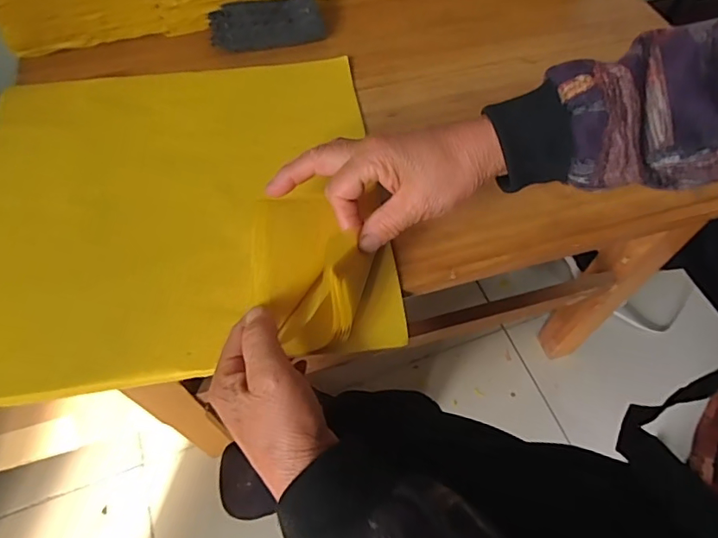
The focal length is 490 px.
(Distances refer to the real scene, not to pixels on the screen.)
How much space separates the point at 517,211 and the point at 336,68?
8.76 inches

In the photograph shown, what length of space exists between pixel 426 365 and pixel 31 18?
67.1 centimetres

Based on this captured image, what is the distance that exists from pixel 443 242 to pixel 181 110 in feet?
0.86

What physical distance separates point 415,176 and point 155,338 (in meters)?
0.20

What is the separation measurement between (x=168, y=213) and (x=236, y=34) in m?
0.20

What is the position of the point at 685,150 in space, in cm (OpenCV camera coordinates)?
(20.0, -7.3, 29.5)

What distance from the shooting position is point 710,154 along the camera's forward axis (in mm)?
296

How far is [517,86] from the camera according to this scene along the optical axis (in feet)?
1.54

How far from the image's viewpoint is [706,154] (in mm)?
297

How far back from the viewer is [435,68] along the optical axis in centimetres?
48.1

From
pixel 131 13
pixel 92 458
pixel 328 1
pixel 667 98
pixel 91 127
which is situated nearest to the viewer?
pixel 667 98

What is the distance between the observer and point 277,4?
48.4 centimetres

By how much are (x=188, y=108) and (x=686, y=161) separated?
0.39 metres

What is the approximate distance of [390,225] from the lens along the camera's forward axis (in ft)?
1.08

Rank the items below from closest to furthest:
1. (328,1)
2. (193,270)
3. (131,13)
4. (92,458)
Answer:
(193,270) < (131,13) < (328,1) < (92,458)

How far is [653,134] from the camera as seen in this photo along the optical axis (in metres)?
0.29

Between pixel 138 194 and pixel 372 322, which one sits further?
pixel 138 194

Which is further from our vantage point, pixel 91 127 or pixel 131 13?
pixel 131 13

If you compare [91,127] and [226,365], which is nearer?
[226,365]

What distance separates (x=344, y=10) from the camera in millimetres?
527

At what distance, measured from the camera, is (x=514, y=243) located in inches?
14.94

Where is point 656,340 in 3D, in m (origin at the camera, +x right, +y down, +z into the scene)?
(0.499, 0.119, 0.829)

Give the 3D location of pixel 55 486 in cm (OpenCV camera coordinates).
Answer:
(-42.8, 30.5, 72.6)
